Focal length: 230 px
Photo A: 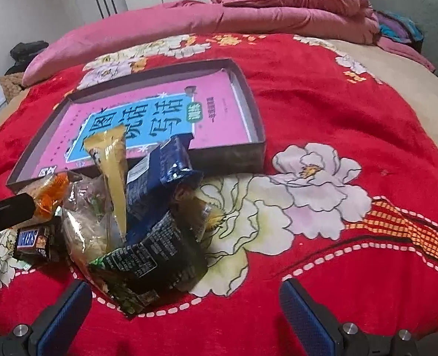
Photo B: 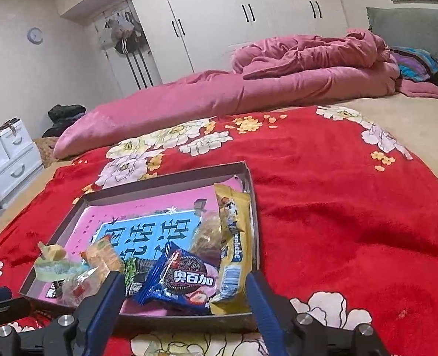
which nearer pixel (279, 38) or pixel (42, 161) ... pixel (279, 38)
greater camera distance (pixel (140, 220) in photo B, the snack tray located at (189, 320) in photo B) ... pixel (140, 220) in photo B
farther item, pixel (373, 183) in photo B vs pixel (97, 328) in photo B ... pixel (373, 183) in photo B
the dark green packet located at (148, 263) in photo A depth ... 12.0 centimeters
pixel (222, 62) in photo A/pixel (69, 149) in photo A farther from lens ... pixel (222, 62) in photo A
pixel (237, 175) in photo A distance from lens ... 20.2 centimeters
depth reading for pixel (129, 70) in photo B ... 300.6 centimeters
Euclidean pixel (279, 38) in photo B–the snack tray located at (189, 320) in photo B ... 104.1 centimeters
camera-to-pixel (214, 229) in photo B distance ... 22.3 centimeters
